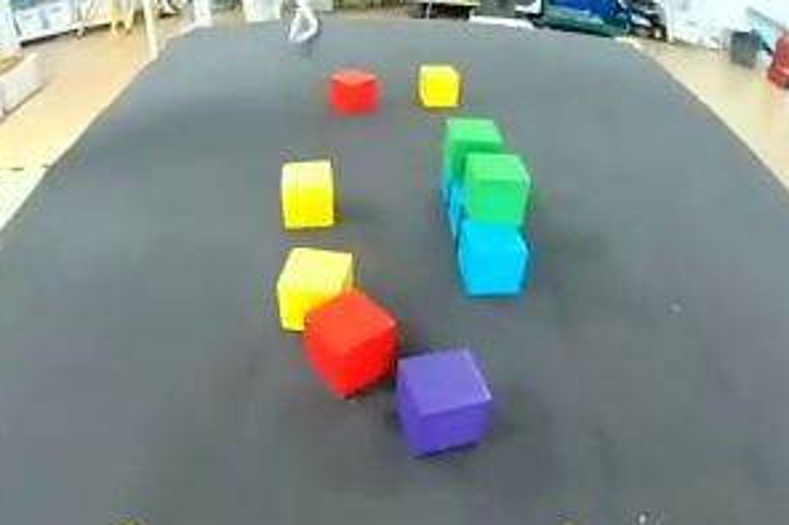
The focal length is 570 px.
[request] To get the purple cube at [441, 387] over to the yellow cube at [315, 278], would it have to go right or left in the image?
[reply] left
[request] To get to the blue cube at [494, 254], what vertical direction in the photo does the purple cube at [441, 387] need to move in?
[reply] up
[request] Pretend the robot grabs the blue cube at [494, 254] and brings it to the red cube at [350, 334]. Does the gripper carry it left or right in the frame?
[reply] left
[request] Given a 1.8cm finger opening, is the blue cube at [494, 254] too wide? (Y/N)
[reply] Y
[request] Tell me if the purple cube at [441, 387] is up or down from the yellow cube at [315, 278] in this photo.
[reply] down
